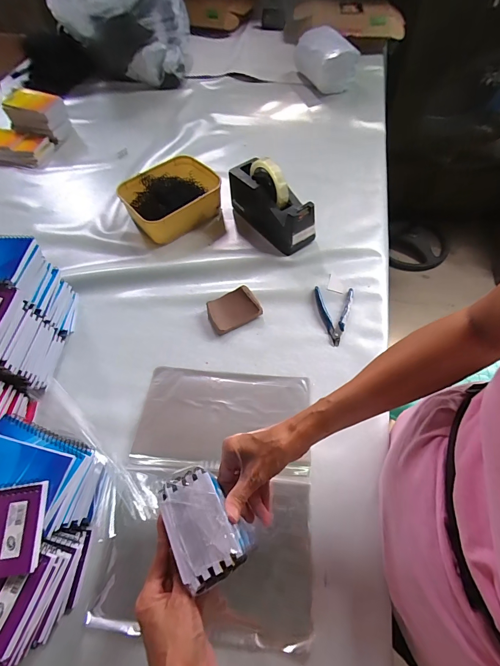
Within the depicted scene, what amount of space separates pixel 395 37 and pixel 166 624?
1.790 metres

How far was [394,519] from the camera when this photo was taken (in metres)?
0.342

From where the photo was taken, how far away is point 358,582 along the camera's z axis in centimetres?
39.1

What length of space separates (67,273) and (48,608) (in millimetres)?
545

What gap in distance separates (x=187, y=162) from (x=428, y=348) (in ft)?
2.273

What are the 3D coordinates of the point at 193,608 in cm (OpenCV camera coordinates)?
(-4.9, 24.1, 28.5)

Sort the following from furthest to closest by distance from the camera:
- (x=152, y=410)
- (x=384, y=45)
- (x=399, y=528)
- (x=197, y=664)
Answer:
(x=384, y=45)
(x=152, y=410)
(x=399, y=528)
(x=197, y=664)

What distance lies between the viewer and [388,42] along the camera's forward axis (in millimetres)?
1231

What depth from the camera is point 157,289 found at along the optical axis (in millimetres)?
646

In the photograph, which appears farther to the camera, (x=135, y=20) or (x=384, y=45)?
(x=384, y=45)

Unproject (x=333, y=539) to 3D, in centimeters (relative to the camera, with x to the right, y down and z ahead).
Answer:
(10.7, 26.2, 41.5)

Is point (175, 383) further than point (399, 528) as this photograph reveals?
Yes

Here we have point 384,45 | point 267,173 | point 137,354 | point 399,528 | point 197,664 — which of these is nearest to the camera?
point 197,664

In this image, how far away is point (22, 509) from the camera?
0.349 metres

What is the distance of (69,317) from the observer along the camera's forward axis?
1.970 ft

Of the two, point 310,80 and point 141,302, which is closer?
point 141,302

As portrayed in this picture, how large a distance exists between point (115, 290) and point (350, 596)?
24.04 inches

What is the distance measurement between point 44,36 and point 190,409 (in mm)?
1447

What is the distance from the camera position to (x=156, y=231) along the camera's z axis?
691mm

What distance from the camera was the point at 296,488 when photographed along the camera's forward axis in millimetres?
445

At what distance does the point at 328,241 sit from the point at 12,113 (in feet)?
3.135

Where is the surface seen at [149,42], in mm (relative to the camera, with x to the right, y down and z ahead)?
(-336, -976, 1097)

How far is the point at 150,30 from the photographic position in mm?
1054
